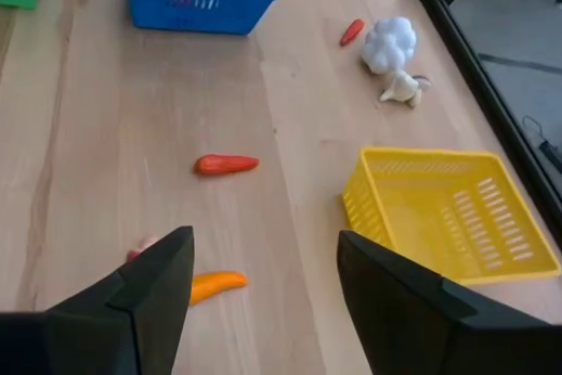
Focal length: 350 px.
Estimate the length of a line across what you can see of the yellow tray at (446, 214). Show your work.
Actual size ≈ 15.4 cm
Opposite edges: (345, 212), (535, 221)
Apparent size = √((535 - 345)² + (221 - 212)²) = 190 px
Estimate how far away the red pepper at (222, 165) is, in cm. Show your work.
Actual size ≈ 5.6 cm
Opposite edges: (194, 165), (258, 165)
Apparent size = 258 - 194 = 64 px
Distance from the camera = focal length · actual size / apparent size = 350 · 5.6 / 64 = 30.6 cm
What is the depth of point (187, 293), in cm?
9.5
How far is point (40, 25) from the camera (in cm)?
32.0
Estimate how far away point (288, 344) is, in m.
0.243
